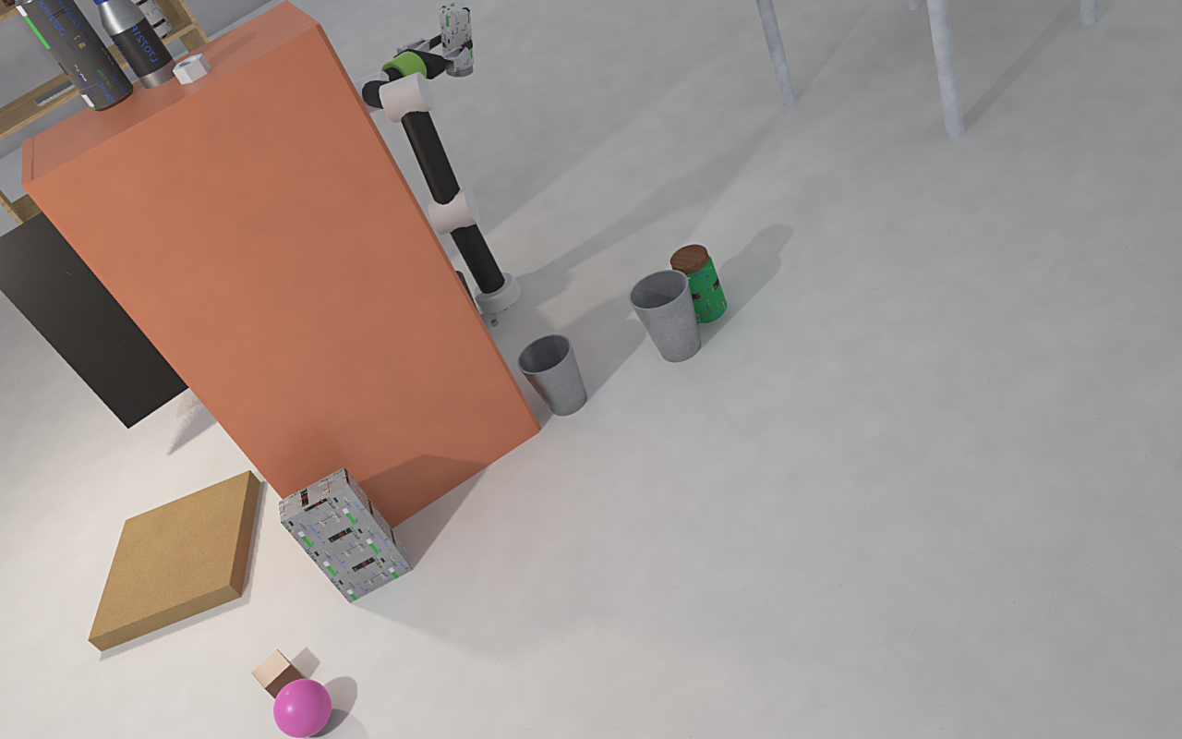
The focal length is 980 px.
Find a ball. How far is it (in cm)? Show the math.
Location: (302, 708)
Opposite edges: (273, 708), (331, 708)
Size in pixels = 331 - 273 = 58 px
Physical size ≈ 6.5 cm
Distance = focal length * physical size / size in pixels = 980 * 6.5 / 58 = 109.8 cm
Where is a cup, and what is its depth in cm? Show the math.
Location: (669, 319)
Opposite edges: (649, 275), (696, 353)
Size in pixels = sqrt((696 - 649)^2 + (353 - 275)^2) = 91 px
Physical size ≈ 13.4 cm
Distance = focal length * physical size / size in pixels = 980 * 13.4 / 91 = 144.3 cm
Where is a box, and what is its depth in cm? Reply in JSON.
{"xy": [177, 561], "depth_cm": 146.6}
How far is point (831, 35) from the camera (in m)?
2.06
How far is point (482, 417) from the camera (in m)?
1.38
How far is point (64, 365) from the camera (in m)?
2.20
